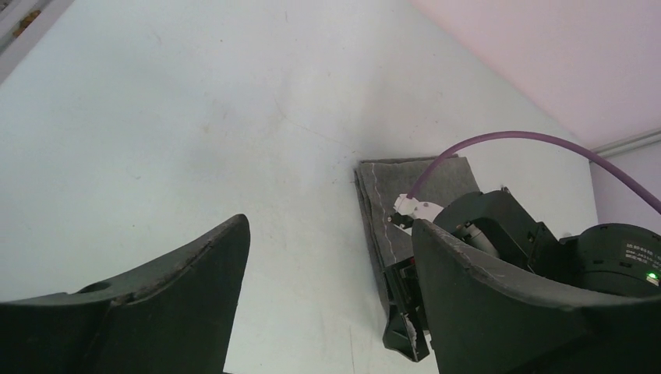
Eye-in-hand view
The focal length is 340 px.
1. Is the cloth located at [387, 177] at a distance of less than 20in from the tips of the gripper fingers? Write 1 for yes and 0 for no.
1
